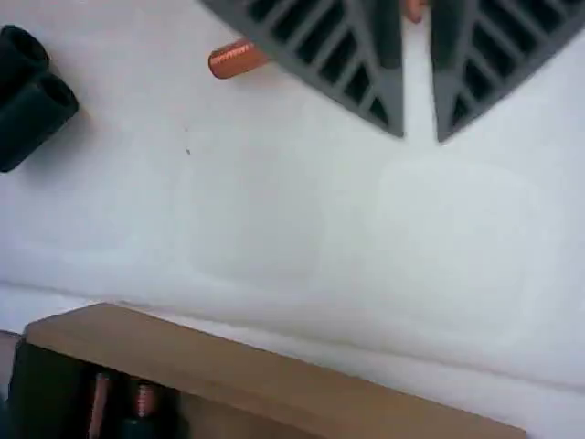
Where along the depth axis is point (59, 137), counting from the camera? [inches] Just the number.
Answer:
8.6
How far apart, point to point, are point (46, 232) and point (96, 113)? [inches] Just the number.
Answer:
2.6
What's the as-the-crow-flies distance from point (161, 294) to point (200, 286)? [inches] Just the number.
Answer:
0.8
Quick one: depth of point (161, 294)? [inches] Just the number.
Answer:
8.7
